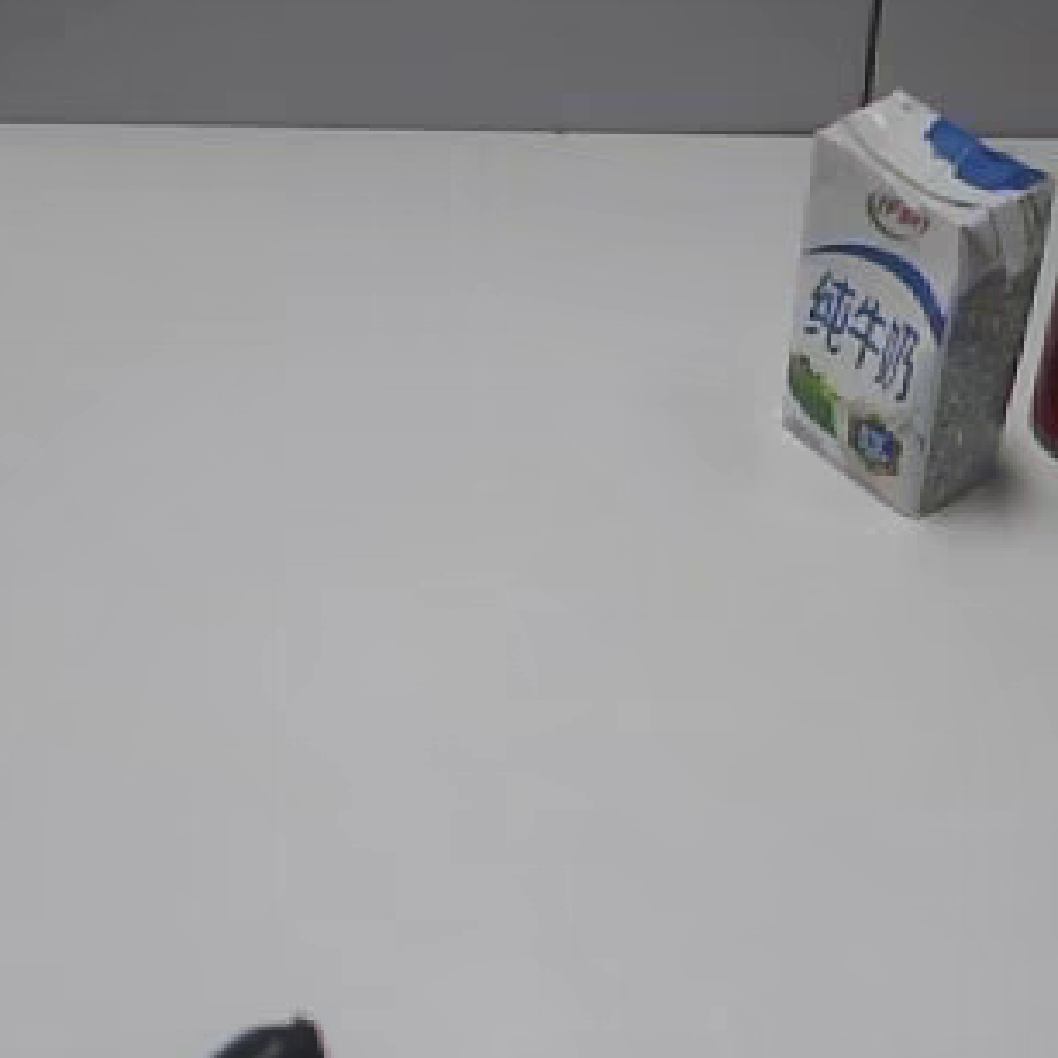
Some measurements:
The milk carton, length end to end?
A. 23.7 cm
B. 107.4 cm
C. 11.1 cm
D. 50.4 cm
Answer:
C.
Judging by the image, how wide do you think the milk carton is?
A. 3.4 cm
B. 6.8 cm
C. 1.7 cm
Answer:
B.
distance camera the milk carton
A. 44.8 cm
B. 97.6 cm
Answer:
A.
